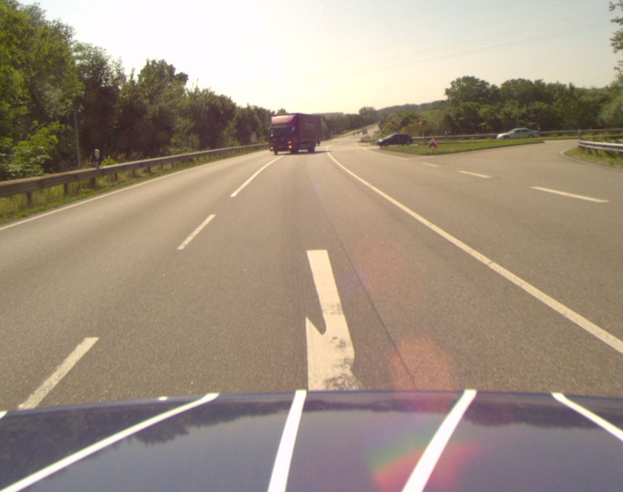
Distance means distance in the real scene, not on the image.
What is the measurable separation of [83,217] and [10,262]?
3.83 metres

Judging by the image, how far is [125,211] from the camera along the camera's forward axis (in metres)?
11.6

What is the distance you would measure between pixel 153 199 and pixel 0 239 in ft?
16.7

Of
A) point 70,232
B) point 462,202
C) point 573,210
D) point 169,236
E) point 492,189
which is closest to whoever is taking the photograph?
point 169,236

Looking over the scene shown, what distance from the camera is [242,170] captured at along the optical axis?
2332 cm

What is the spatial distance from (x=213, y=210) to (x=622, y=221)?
7.83 metres

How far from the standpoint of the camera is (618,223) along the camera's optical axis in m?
8.67

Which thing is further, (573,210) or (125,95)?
(125,95)

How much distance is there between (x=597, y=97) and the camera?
72799 mm

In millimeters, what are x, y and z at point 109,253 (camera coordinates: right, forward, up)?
(-3006, 7524, -70)

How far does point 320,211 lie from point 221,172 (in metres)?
13.0

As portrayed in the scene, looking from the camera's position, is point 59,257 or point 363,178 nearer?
point 59,257

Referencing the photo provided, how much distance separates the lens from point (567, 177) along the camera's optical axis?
1607cm

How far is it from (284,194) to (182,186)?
193 inches

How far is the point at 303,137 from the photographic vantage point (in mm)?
43330

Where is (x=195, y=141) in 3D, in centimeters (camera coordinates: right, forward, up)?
(-1119, 4655, 997)

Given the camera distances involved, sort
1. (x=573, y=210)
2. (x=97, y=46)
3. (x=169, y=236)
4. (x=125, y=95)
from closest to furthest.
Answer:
(x=169, y=236)
(x=573, y=210)
(x=97, y=46)
(x=125, y=95)

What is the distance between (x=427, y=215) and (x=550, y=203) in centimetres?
306

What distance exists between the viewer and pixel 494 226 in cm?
866

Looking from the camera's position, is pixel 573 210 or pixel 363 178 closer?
pixel 573 210

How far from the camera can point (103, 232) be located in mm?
9180

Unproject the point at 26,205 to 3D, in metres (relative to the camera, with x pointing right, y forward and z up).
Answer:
(-6.94, 12.03, 1.00)

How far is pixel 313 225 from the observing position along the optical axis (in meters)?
9.13
